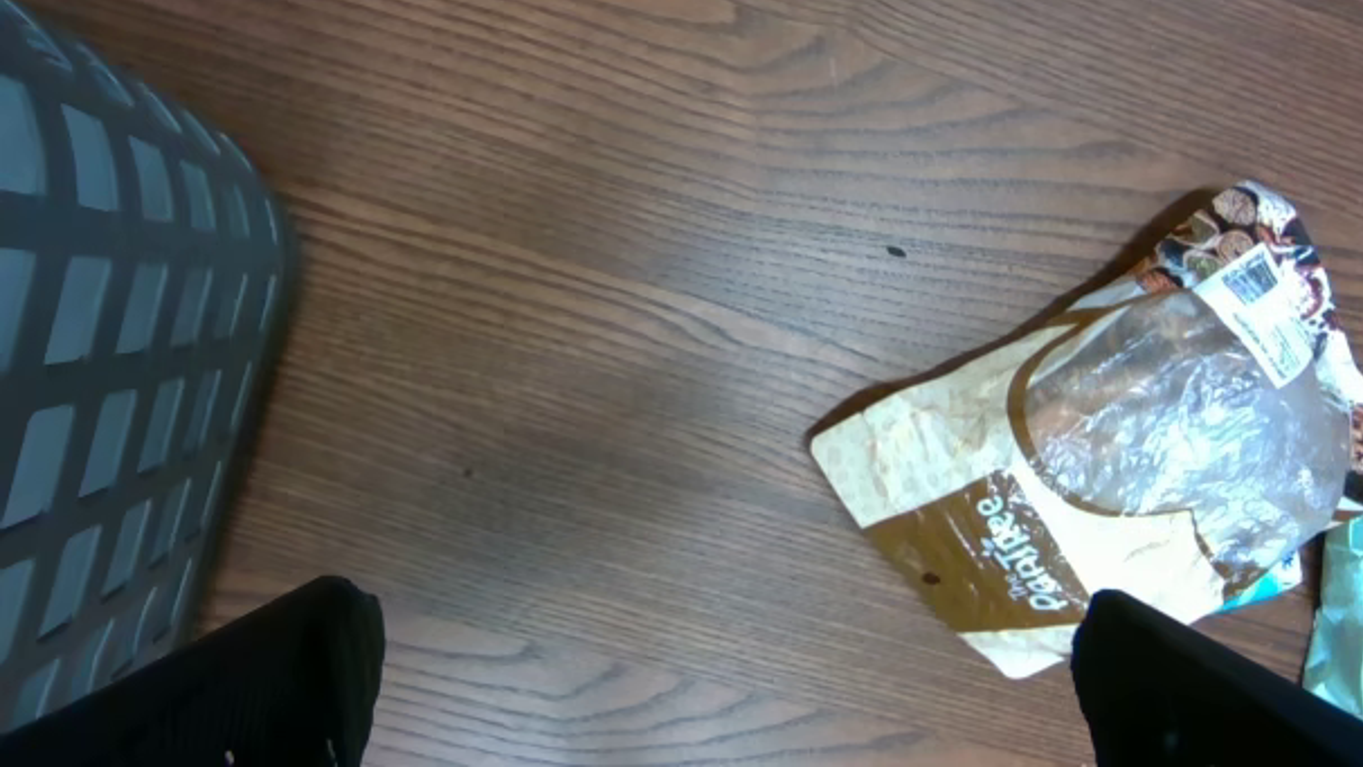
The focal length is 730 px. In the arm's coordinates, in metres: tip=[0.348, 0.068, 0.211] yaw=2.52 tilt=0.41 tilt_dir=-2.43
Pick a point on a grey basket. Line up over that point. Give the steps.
Grey basket: at (147, 239)
Going straight down, the gripper lands at: (668, 415)
Gap right in the picture ~ -0.136 m
Gap up in the picture ~ 0.059 m
Picture right, in the arm's axes = (cos(yaw), sin(yaw)) = (cos(2.52), sin(2.52)) = (-0.813, 0.582)
Picture up, in the arm's axes = (-sin(yaw), cos(yaw)) = (-0.582, -0.813)
Move = gap right * picture right + gap up * picture up = -0.136 * (-0.813, 0.582) + 0.059 * (-0.582, -0.813) = (0.076, -0.127) m
New position = tip + move = (0.348, 0.068) + (0.076, -0.127) = (0.424, -0.059) m
Distance to move = sqrt(0.076**2 + (-0.127)**2) = 0.148 m
Lined up already (within 0.02 m)? 0.148 >= 0.02, so no
